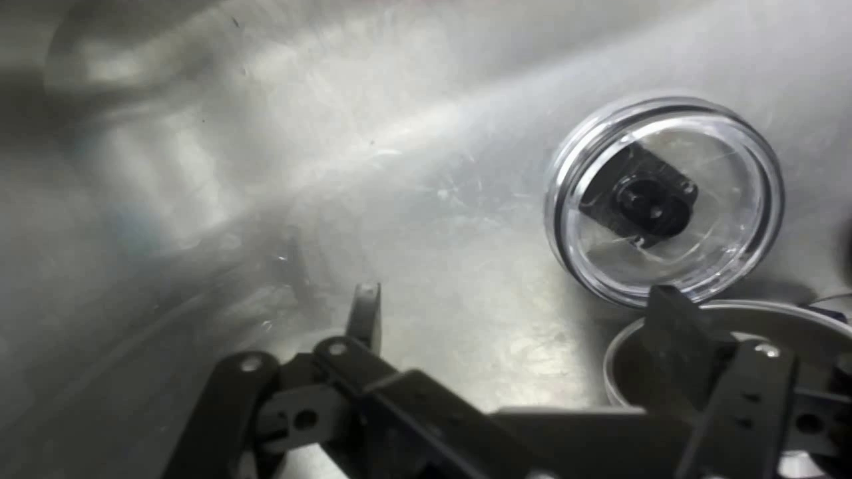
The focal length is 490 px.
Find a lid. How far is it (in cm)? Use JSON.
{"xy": [663, 201], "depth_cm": 18.7}
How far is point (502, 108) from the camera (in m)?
0.194
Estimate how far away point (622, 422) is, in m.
0.093
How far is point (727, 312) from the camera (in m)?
0.205
